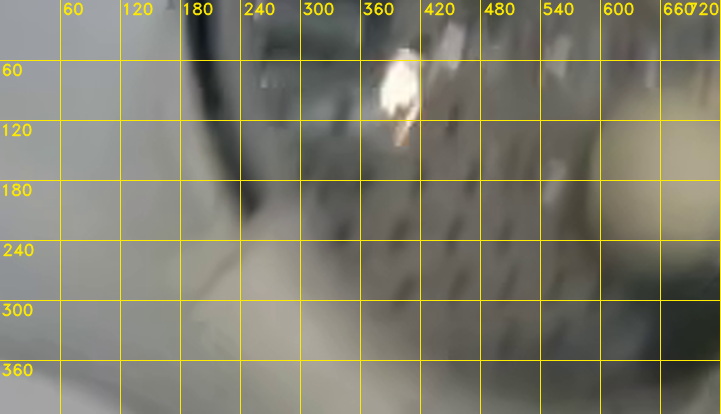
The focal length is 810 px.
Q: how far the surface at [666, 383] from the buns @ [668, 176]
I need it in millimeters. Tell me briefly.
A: ~89 mm
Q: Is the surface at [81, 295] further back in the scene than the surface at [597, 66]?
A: Yes
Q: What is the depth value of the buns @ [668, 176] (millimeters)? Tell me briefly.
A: About 320 mm from the camera.
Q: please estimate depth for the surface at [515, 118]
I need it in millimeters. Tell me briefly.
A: Maybe 328 mm.
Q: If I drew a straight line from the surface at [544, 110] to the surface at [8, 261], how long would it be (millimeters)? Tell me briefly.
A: Roughly 269 mm.
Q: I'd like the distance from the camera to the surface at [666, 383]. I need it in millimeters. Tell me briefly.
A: The depth is 336 mm.
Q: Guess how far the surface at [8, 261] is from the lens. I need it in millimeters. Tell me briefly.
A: Roughly 403 mm from the viewpoint.
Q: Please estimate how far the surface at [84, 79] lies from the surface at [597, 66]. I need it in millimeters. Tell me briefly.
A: Approximately 250 mm.
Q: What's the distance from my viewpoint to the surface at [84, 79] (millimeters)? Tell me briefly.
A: The depth is 419 mm.
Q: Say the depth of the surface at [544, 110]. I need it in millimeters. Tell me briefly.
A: Maybe 332 mm.
